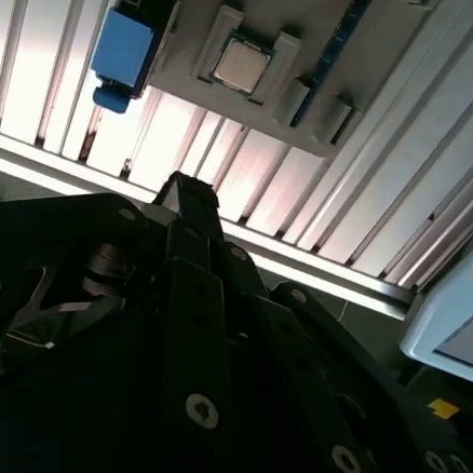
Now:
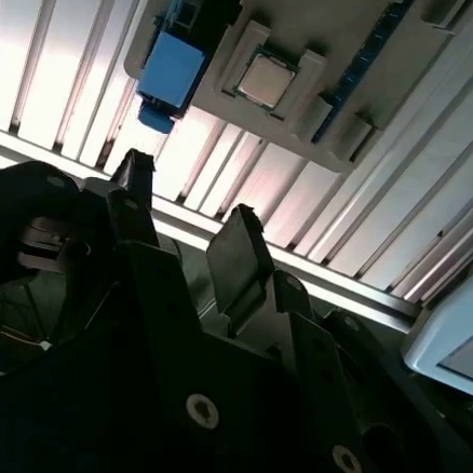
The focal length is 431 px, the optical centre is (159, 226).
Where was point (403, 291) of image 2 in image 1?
[397, 276]
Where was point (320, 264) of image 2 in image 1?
[309, 251]
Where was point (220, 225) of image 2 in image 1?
hidden
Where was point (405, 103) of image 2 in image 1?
[386, 83]
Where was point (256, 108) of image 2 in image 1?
[233, 94]
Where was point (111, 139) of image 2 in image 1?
[93, 132]
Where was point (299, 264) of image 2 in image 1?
[287, 251]
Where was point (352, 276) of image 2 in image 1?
[343, 263]
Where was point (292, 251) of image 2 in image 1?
[280, 239]
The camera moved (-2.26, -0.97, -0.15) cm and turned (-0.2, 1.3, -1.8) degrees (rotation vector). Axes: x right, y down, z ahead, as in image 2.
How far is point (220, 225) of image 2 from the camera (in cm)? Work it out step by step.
Match in image 1: hidden, so can't triangulate
Estimated depth ~ 41.0 cm
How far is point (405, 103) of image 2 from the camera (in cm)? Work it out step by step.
Match in image 1: (386, 83)
Lens distortion: small
With the camera's turn undone = (386, 83) rotated by (0.2, -1.3, 1.8) degrees = (378, 90)
Shift in x = 378 - 405 = -27 px
Pixels from centre = 378 - 159 = 219 px
Depth = (focal length * move right - pixels from centre * move ahead) / shift = (431 * (-2.26) - 219 * (-0.15)) / (-27) = (-974.06 - (-32.85)) / (-27) = -941.21 / (-27) = 34.9 cm
